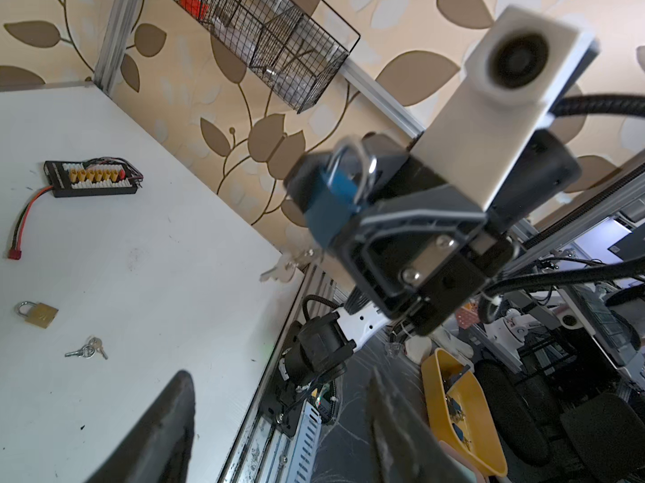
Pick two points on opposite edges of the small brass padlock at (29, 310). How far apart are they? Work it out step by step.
True size ~ 4.7 cm
Edge pixels: (17, 306), (52, 319)
Size in pixels = sqrt((52 - 17)**2 + (319 - 306)**2) = 37 px
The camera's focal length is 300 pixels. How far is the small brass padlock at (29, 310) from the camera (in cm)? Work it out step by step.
Depth = focal length * true size / size in pixels = 300 * 4.7 / 37 = 38.1 cm
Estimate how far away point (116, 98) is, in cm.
84.2
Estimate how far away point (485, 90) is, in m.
0.138
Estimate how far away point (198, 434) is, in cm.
41.0
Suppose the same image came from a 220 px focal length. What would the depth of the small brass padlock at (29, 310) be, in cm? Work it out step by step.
Depth = focal length * true size / size in pixels = 220 * 4.7 / 37 = 27.9 cm
